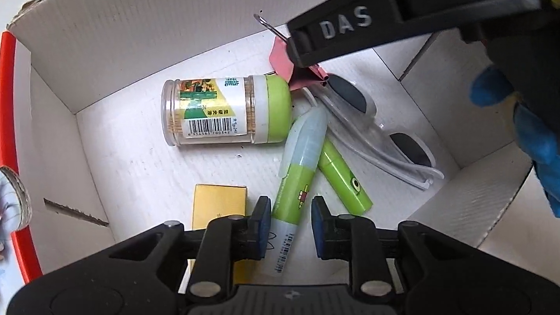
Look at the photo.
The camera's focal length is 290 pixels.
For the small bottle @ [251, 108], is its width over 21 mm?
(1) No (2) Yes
2
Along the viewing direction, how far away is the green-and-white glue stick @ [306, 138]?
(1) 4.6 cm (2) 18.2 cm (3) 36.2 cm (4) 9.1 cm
2
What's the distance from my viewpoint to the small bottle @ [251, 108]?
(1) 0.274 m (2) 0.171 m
2
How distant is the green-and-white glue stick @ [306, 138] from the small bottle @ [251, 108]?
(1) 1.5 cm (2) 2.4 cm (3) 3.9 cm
3
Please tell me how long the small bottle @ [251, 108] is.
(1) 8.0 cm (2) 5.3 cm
1
